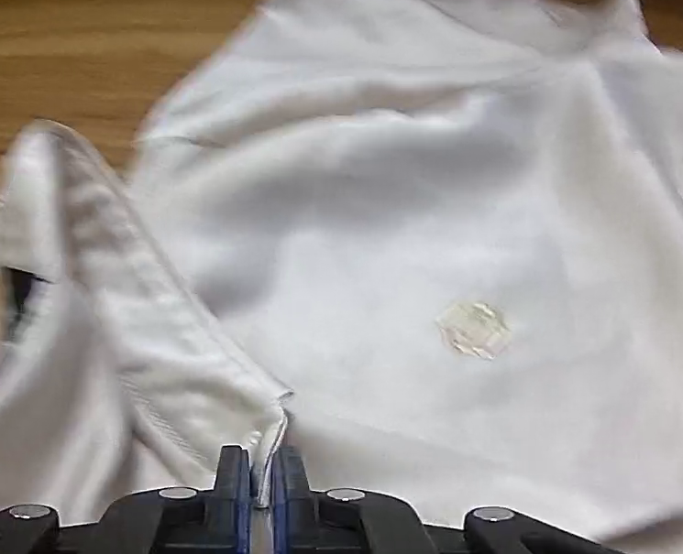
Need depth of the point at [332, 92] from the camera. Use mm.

254 millimetres

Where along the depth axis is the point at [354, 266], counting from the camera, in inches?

8.8 inches

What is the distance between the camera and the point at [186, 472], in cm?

16.9 centimetres

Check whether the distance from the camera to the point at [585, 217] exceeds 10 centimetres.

yep

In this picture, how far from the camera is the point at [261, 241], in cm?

22.4 centimetres

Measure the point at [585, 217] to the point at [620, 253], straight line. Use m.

0.019 metres

